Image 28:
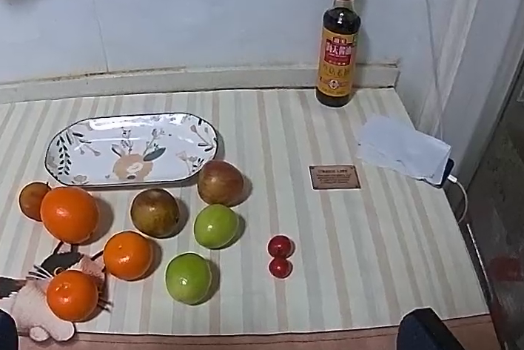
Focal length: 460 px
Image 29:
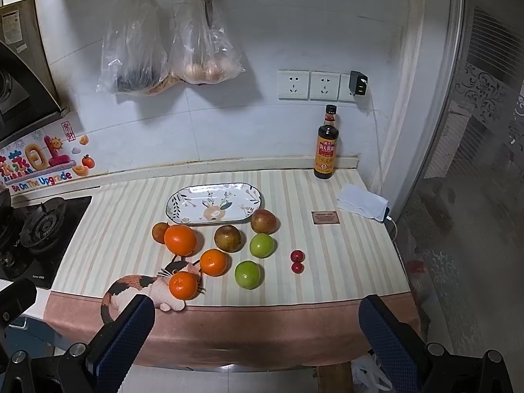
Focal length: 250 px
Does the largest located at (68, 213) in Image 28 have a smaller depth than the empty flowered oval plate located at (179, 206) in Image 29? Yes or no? yes
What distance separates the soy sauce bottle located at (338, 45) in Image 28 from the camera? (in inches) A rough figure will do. 27 inches
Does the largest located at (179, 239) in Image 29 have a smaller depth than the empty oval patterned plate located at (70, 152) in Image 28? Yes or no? yes
